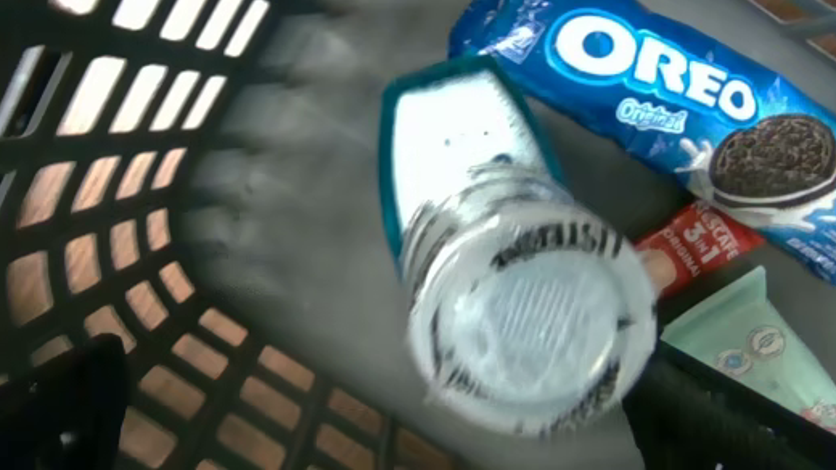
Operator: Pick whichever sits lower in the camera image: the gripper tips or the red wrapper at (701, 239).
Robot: the gripper tips
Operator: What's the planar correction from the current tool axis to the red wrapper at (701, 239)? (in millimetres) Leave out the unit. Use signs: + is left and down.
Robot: (-142, 48)
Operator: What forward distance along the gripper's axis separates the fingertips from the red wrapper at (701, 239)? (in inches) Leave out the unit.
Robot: 4.7
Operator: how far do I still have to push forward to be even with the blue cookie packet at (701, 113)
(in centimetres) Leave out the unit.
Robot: 12.3
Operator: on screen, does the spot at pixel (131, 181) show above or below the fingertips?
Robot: above
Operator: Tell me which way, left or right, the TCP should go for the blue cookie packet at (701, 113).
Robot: right
